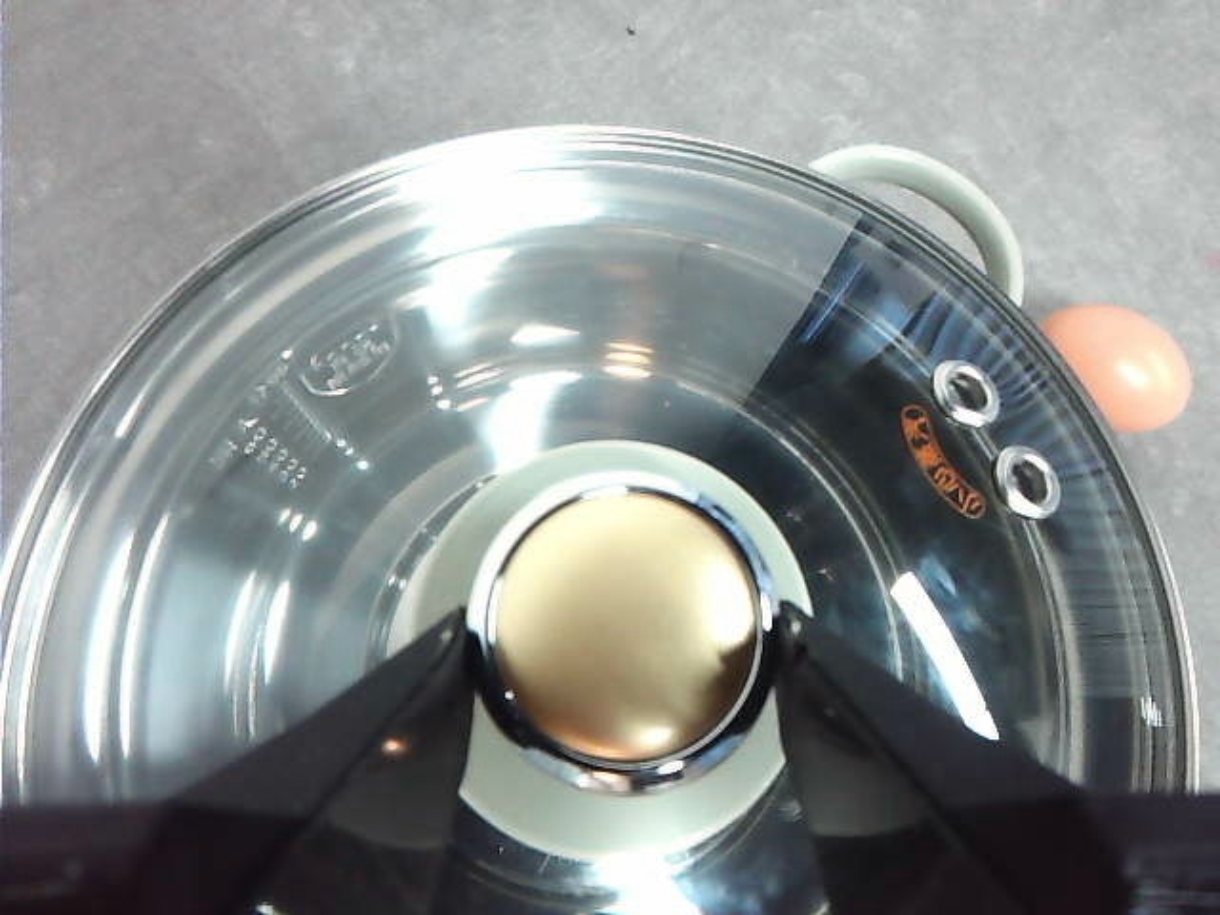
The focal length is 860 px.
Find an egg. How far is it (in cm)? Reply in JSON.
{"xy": [1133, 366], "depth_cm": 32.2}
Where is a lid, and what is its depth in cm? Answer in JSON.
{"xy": [498, 328], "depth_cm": 22.5}
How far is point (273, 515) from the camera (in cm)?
21.7
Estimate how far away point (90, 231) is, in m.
0.343
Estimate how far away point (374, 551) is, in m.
0.242
